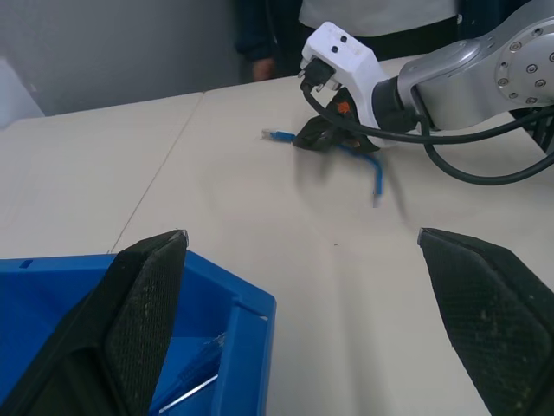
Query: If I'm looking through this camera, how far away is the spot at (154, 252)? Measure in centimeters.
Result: 7.8
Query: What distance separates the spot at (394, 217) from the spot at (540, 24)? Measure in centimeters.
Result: 15.9
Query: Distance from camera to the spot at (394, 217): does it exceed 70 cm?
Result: no
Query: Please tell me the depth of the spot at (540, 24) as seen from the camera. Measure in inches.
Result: 8.2
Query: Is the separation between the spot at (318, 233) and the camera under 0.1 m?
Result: no
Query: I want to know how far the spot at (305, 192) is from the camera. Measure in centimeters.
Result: 33.3
